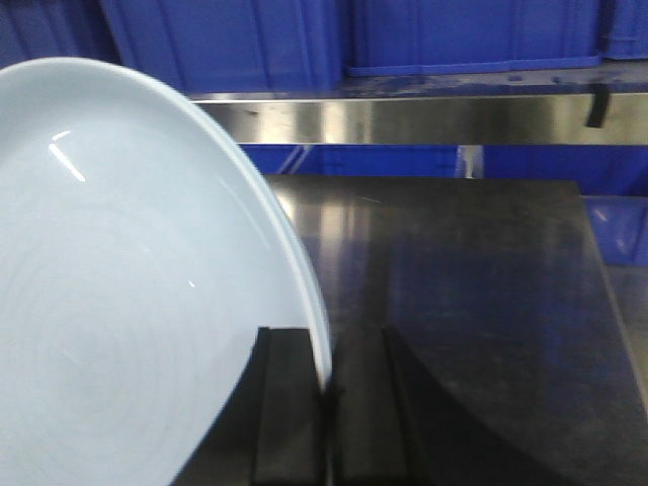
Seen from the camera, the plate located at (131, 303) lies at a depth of six inches.
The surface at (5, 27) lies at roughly twenty-nine inches from the camera.
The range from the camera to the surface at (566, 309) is sixteen inches.
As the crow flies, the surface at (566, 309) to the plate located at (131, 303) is fourteen inches.
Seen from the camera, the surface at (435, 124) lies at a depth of twenty-three inches.
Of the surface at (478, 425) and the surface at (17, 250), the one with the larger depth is the surface at (17, 250).
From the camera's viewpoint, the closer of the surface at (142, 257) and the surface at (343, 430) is the surface at (343, 430).
